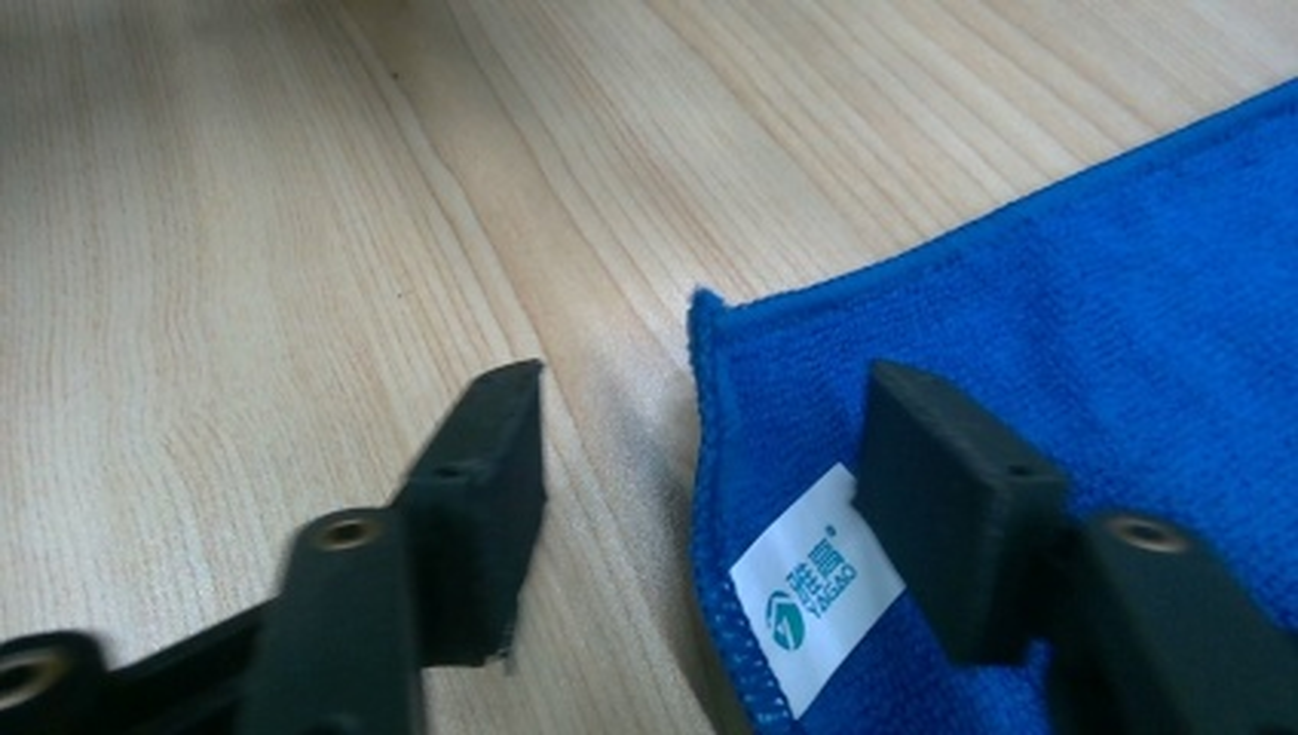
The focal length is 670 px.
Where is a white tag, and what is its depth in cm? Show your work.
Pixel: (812, 574)
Edge pixels: (763, 535), (862, 634)
Apparent size = √((862 − 763)² + (634 − 535)²) = 140 px
Real size ≈ 2.0 cm
Depth = focal length × real size ÷ apparent size = 670 × 2.0 ÷ 140 = 9.6 cm
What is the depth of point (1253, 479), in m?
0.108
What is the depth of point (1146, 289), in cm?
12.6
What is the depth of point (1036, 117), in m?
0.151
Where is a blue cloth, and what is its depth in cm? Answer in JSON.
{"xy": [1097, 307], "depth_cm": 12.4}
